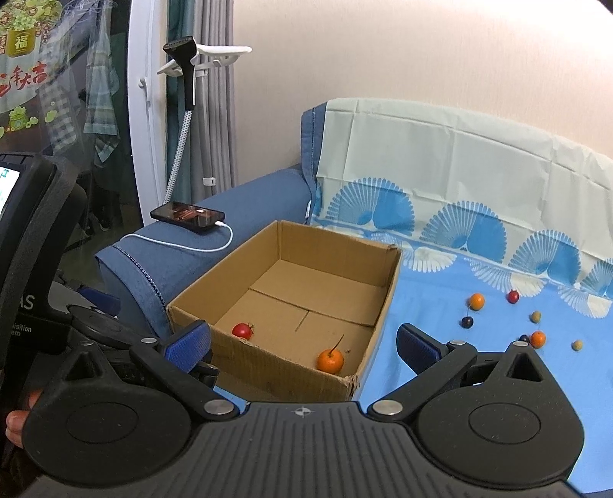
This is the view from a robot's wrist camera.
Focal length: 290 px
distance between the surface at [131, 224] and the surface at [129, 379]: 60.1 inches
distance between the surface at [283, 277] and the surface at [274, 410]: 22.1 inches
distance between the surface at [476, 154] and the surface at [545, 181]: 9.2 inches
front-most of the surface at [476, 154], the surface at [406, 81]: the surface at [476, 154]
